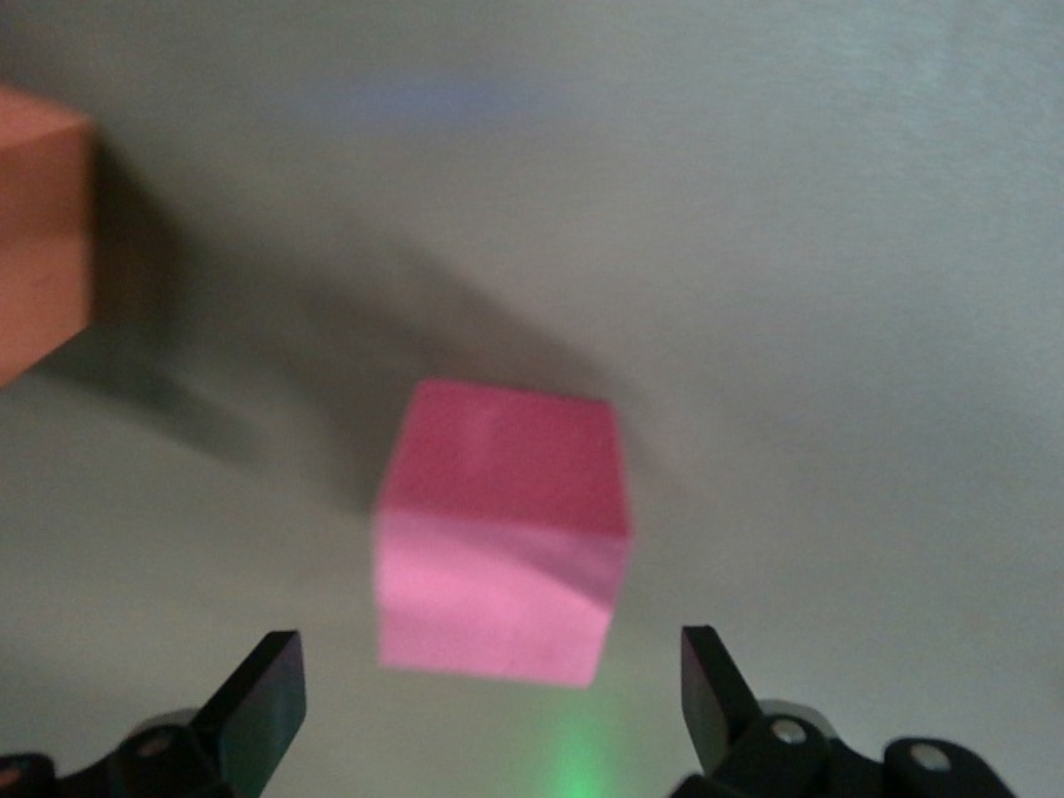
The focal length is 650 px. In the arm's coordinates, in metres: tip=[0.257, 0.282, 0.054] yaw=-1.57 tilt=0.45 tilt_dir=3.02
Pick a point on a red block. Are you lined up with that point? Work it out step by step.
Red block: at (501, 524)
Spot straight below the gripper: (493, 633)
Error right in the image ≈ 0.003 m
Error up in the image ≈ 0.035 m
Image right, in the arm's axes = (cos(yaw), sin(yaw)) = (cos(-1.57), sin(-1.57)) = (0.001, -1.000)
Image up, in the arm's axes = (-sin(yaw), cos(yaw)) = (1.000, 0.001)
Move = error right × image right + error up × image up = 0.003 × (0.001, -1.000) + 0.035 × (1.000, 0.001) = (0.035, -0.003) m
New position = tip + move = (0.257, 0.282) + (0.035, -0.003) = (0.292, 0.279) m
Distance to move = √(0.035² + (-0.003)²) = 0.035 m
Lined up (within 0.02 m)? 0.035 ≥ 0.02, so no
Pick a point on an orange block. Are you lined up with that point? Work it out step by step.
Orange block: at (45, 140)
Spot straight below the gripper: (493, 633)
Error right in the image ≈ -0.103 m
Error up in the image ≈ 0.111 m
Image right, in the arm's axes = (cos(yaw), sin(yaw)) = (cos(-1.57), sin(-1.57)) = (0.001, -1.000)
Image up, in the arm's axes = (-sin(yaw), cos(yaw)) = (1.000, 0.001)
Move = error right × image right + error up × image up = -0.103 × (0.001, -1.000) + 0.111 × (1.000, 0.001) = (0.111, 0.103) m
New position = tip + move = (0.257, 0.282) + (0.111, 0.103) = (0.368, 0.385) m
Distance to move = √(0.111² + 0.103²) = 0.151 m
Lined up (within 0.02 m)? 0.151 ≥ 0.02, so no
